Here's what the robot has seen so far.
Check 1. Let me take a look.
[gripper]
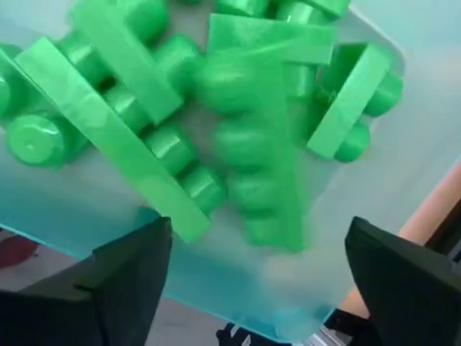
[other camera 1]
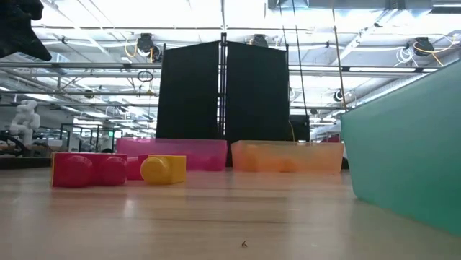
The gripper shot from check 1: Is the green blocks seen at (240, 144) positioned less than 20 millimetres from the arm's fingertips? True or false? false
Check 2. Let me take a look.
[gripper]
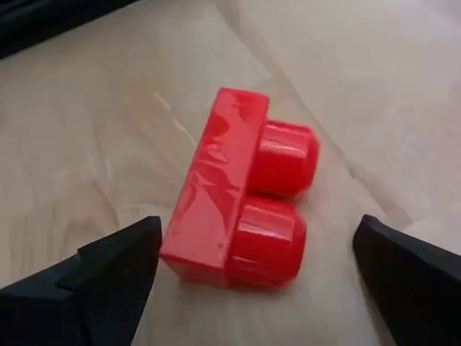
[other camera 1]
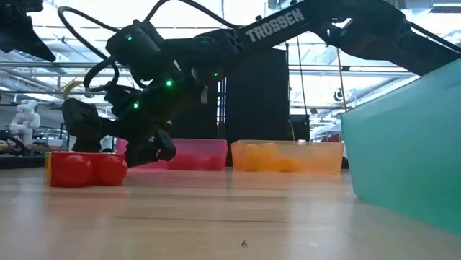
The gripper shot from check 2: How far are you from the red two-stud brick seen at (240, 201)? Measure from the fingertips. 18 millimetres
